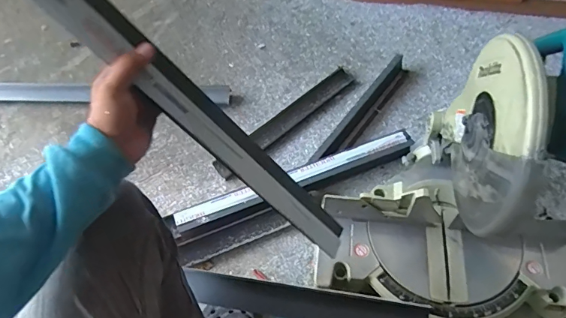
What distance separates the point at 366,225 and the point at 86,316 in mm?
521

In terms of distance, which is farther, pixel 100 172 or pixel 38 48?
pixel 38 48

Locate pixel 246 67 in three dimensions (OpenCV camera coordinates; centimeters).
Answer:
(-10.2, -25.8, 117.3)

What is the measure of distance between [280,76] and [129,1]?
0.601 meters

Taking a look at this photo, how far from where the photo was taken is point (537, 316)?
0.744 m

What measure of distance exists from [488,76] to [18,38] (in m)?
1.354

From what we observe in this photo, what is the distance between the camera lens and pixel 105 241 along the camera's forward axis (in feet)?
1.547

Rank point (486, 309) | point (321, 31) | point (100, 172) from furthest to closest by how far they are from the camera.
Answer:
point (321, 31)
point (486, 309)
point (100, 172)

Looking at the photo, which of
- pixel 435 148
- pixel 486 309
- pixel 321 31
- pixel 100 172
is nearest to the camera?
pixel 100 172

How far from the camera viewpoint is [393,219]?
0.792m

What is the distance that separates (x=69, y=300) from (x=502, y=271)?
0.684 m

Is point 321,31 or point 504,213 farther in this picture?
point 321,31

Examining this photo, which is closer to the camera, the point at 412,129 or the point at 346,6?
the point at 412,129

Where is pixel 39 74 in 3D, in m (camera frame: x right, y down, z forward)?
(-0.721, -0.250, 1.237)

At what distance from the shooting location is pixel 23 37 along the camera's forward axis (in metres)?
1.297

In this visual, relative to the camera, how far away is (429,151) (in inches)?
33.01

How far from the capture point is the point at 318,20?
1251mm

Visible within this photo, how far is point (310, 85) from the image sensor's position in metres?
1.109

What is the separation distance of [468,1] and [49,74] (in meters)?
1.237

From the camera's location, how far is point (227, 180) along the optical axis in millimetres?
958

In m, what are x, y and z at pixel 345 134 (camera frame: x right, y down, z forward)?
(0.147, -0.057, 0.982)

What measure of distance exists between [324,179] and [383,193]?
17.3 centimetres

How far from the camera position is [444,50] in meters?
1.159
